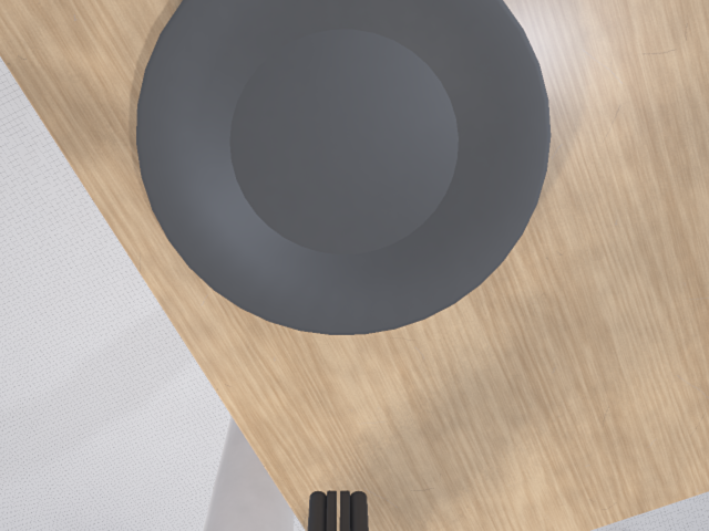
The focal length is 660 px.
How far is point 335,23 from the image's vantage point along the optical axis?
0.371 metres

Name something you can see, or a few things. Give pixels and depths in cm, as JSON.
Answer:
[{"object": "plate", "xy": [343, 153], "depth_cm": 40.2}]

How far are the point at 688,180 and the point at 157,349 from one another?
132.2 centimetres

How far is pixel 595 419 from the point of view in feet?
1.613

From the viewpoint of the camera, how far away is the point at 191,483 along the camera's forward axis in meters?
1.696

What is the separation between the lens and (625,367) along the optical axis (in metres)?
0.473

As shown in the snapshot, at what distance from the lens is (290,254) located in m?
0.426

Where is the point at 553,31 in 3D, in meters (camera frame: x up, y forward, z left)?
(0.134, 0.379, -0.114)

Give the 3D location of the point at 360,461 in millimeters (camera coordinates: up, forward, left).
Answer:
(-150, 503, -5)

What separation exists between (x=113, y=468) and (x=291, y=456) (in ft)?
4.429

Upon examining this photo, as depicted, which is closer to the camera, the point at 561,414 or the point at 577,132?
the point at 577,132

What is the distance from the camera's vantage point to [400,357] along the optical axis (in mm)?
467

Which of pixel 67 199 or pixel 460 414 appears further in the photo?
pixel 67 199

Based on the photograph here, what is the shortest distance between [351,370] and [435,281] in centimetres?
9.5

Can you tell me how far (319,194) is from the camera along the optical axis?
0.412 metres

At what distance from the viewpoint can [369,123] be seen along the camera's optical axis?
15.55 inches

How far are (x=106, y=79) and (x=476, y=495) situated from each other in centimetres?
39.9

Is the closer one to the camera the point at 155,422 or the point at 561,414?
the point at 561,414
